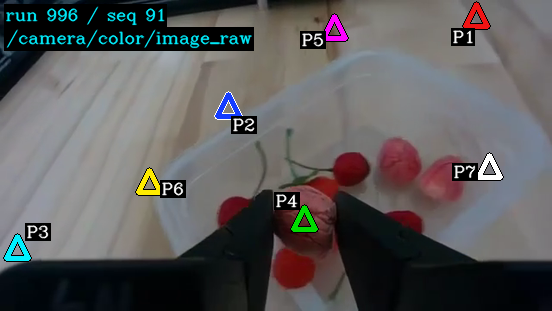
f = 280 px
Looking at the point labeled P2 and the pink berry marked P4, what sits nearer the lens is the pink berry marked P4.
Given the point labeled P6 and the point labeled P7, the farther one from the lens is the point labeled P6.
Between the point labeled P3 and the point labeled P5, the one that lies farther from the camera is the point labeled P5.
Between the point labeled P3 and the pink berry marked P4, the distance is 23.1 centimetres.
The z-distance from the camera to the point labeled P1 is 28.1 centimetres.
